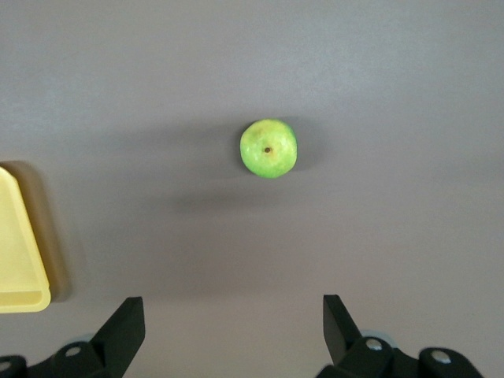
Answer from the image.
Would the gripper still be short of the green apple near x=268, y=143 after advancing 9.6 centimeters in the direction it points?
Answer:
yep
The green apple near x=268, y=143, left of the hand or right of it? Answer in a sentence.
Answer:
With the gripper as reference, the green apple near x=268, y=143 sits to the right.
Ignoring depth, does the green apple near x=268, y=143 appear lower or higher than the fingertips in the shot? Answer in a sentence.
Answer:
The green apple near x=268, y=143 is higher in the shot.
